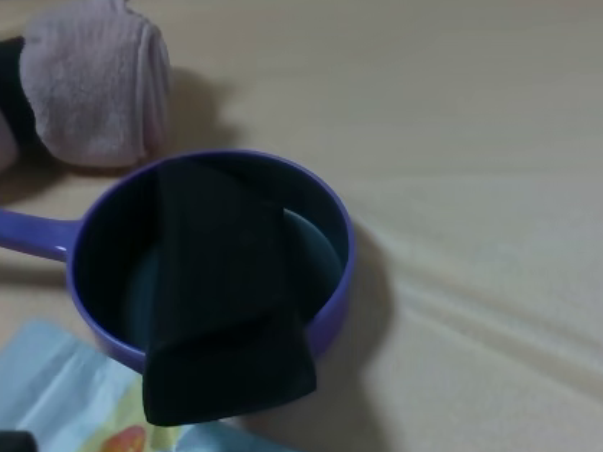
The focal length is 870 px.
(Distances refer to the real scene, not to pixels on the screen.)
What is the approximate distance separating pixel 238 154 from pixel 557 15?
292 millimetres

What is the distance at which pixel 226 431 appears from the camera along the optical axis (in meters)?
0.39

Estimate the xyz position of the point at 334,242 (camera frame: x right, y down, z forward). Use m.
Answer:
(0.018, 0.009, 0.480)

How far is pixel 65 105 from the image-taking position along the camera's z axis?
496 mm

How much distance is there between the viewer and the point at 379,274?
478mm

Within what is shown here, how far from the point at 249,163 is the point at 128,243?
0.08 meters

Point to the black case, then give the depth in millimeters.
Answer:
[222,292], 368 millimeters

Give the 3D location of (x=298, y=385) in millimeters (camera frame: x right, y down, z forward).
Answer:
(-1, 66, 362)

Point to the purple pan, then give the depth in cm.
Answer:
(336, 223), 47.1 cm

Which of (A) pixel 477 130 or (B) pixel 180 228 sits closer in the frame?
(B) pixel 180 228

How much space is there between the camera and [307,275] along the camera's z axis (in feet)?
1.56

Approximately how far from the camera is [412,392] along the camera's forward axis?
42.6 cm

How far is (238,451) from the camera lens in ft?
1.25

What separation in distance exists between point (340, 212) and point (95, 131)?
151 mm

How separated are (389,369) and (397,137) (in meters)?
0.18

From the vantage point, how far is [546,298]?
0.46 metres

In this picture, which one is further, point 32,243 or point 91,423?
point 32,243

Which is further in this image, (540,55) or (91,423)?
(540,55)

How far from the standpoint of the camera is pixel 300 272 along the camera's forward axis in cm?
47.7
